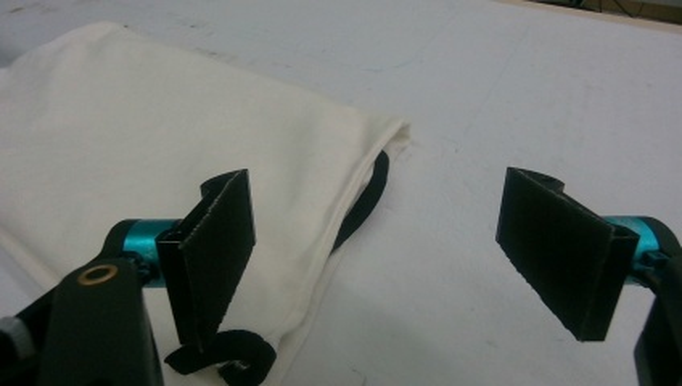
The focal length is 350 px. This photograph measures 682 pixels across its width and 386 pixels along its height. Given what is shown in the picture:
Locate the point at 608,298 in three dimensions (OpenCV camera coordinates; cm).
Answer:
(5.4, 2.1, 7.0)

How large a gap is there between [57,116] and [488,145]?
0.306 meters

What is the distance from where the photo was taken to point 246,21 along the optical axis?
36.7cm

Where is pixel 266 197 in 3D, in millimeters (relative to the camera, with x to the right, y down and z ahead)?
(-41, 3, 195)

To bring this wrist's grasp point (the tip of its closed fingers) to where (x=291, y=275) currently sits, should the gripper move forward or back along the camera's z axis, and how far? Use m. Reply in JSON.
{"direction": "forward", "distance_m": 0.049}

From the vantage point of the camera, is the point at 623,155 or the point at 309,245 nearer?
the point at 309,245

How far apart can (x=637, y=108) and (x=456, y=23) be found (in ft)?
0.581

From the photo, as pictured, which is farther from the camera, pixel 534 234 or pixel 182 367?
pixel 182 367

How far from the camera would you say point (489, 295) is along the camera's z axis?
0.152 meters

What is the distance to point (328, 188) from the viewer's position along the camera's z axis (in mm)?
198

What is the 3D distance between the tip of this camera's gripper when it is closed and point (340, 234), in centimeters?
6.6

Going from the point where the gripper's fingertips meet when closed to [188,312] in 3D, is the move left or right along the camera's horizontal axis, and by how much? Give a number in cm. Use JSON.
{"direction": "left", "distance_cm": 3.9}

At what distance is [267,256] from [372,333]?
0.200ft

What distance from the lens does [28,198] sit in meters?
0.197

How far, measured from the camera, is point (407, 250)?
169 mm

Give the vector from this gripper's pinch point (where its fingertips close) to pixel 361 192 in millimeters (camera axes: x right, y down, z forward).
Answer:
(2, -7, 77)

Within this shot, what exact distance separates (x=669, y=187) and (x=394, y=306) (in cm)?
17.0

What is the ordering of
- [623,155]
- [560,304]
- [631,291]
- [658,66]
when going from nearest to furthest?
[560,304]
[631,291]
[623,155]
[658,66]

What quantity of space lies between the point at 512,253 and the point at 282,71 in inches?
9.73

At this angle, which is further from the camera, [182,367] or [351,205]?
[351,205]

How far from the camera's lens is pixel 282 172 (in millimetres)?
209

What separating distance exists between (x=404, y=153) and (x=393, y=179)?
0.024m

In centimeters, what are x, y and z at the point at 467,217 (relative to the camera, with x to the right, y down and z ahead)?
(6.6, 1.3, 18.1)

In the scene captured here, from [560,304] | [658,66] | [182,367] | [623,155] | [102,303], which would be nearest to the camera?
[102,303]

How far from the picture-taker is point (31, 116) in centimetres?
25.8

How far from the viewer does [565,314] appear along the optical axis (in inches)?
3.05

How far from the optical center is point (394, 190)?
7.74 inches
